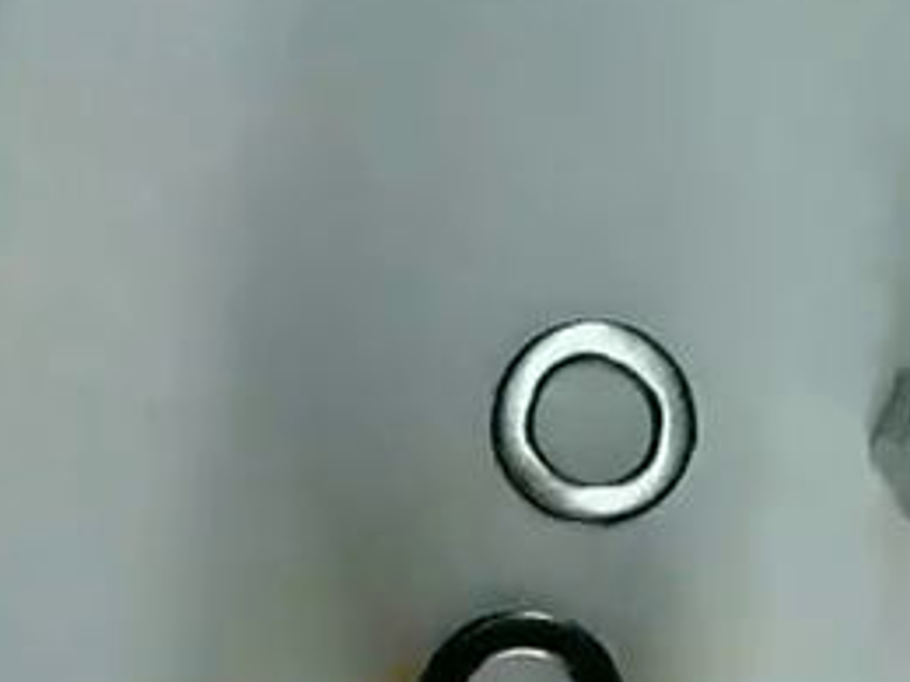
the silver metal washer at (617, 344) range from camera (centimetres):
12.9
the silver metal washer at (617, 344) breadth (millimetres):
35
